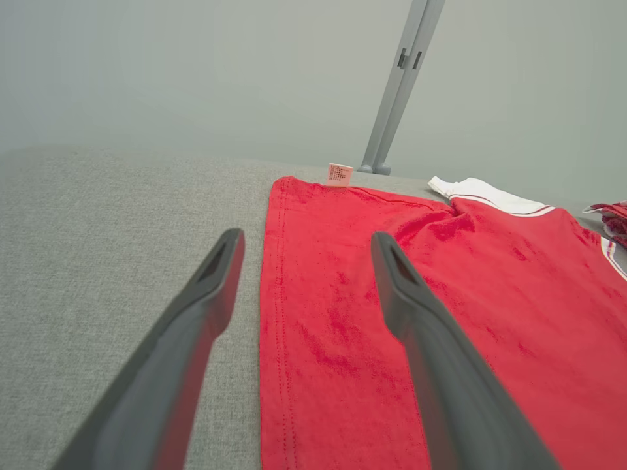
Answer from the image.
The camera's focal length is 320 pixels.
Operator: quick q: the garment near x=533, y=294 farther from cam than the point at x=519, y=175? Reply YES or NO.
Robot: NO.
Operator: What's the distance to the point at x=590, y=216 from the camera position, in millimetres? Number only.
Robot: 467
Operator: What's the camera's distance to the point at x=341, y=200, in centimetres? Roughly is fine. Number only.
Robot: 33
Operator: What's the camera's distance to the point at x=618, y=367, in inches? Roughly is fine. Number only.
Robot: 10
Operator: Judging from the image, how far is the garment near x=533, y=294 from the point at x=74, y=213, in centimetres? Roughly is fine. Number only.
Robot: 40
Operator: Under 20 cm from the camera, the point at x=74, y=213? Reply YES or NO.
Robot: NO.
